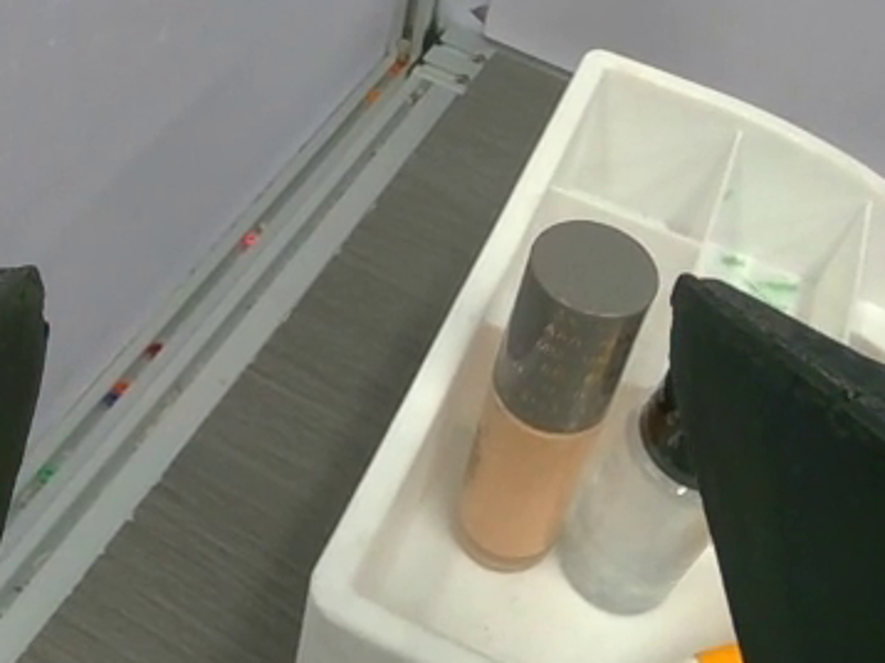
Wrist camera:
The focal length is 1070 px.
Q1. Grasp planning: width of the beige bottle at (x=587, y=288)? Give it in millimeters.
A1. 28 millimeters

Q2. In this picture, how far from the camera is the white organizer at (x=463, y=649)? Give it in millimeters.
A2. 236 millimeters

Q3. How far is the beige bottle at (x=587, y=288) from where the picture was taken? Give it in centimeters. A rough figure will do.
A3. 24 centimeters

